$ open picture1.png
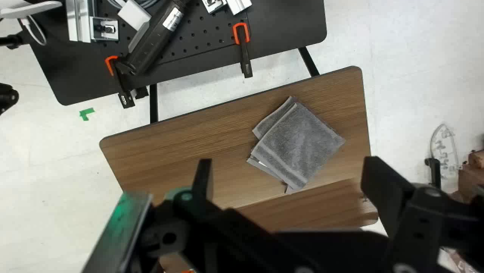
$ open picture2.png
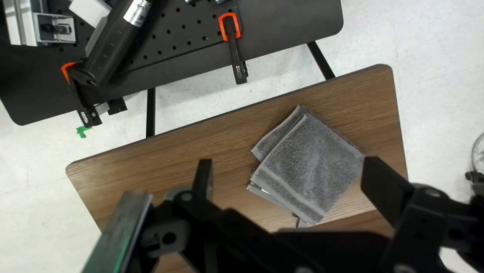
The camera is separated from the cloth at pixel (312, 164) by 0.53 m.
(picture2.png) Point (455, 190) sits 1.27 m from the camera.
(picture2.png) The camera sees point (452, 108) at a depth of 1.14 m.
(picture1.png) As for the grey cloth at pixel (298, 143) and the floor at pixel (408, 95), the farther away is the floor.
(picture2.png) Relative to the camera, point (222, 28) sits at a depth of 0.45 m.
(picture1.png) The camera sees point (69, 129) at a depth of 1.40 m.
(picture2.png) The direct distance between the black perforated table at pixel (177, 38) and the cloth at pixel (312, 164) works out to 0.33 m.
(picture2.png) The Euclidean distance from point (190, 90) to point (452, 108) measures 1.11 m.
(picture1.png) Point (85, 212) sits 1.56 m from the camera.
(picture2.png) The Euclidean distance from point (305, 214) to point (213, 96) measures 0.84 m.
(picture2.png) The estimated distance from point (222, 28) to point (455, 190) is 1.36 m.
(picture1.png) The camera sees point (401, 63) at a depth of 1.26 m.
